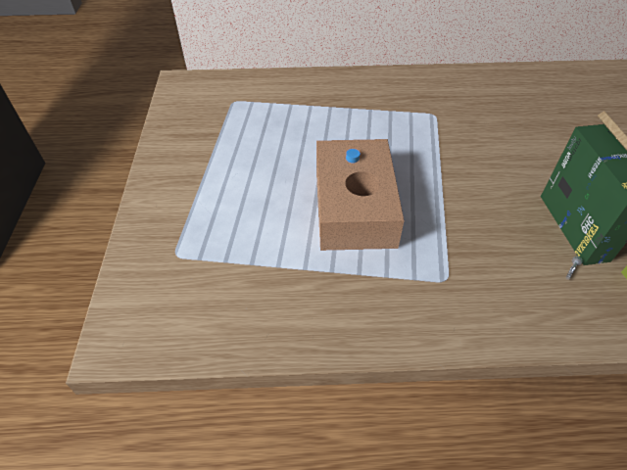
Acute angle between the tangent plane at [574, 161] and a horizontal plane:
90°
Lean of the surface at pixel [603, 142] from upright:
90°
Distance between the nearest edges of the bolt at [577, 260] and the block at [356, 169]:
17.1 centimeters
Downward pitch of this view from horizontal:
50°
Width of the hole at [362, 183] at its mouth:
3.8 centimeters
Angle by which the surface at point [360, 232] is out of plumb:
0°
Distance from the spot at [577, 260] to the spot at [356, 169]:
25.1 centimeters
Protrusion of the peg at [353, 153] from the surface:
0.8 centimeters
